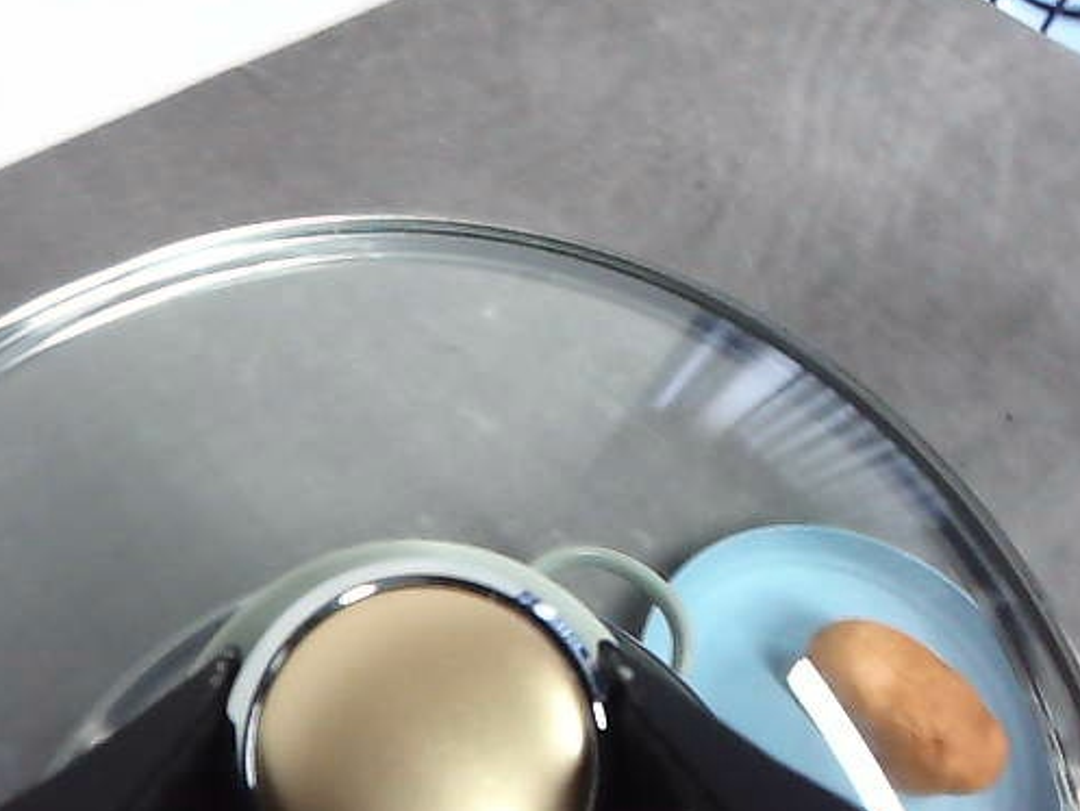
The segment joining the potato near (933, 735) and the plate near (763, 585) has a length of 11 centimetres.
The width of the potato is 5 centimetres.
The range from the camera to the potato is 42 centimetres.
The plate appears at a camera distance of 51 centimetres.
